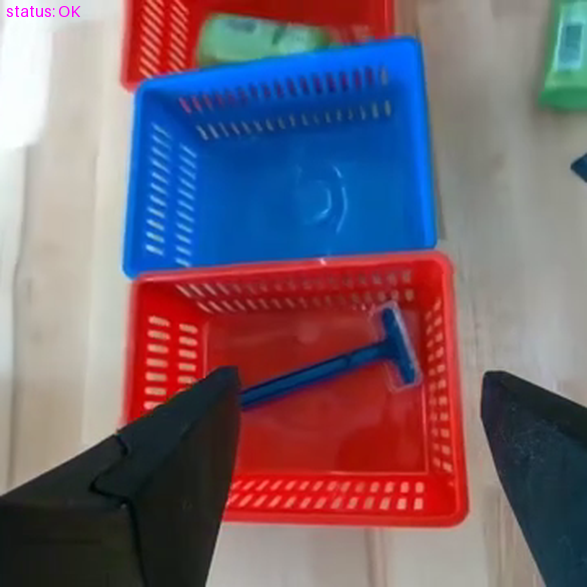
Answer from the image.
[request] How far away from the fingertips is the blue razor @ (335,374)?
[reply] 163 millimetres
